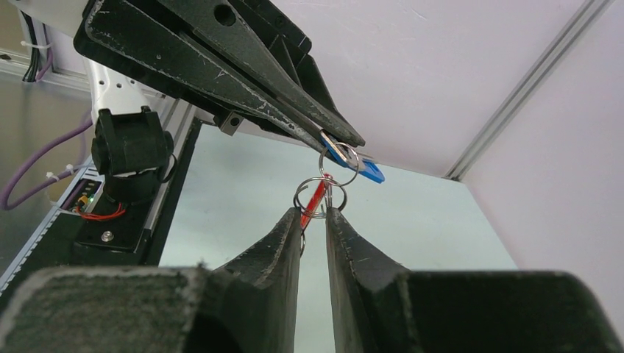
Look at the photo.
What distance separates the spot at (211, 253) from the camera? A rough figure will do. Spell it out. Forty-six centimetres
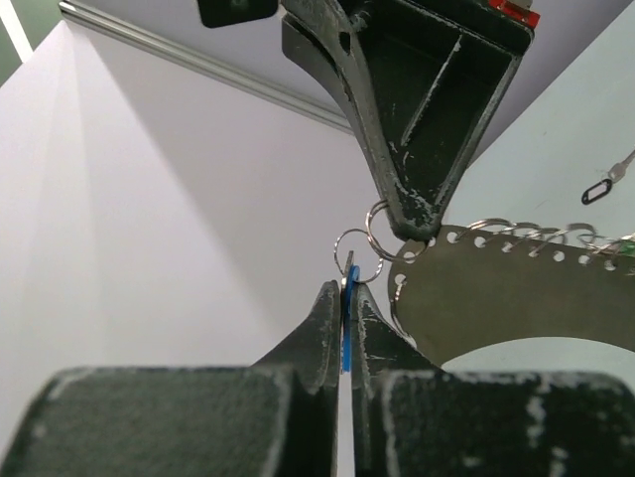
What distance separates the spot at (597, 58) from the camera? A rough figure will do. Spell it out. Sixty-one centimetres
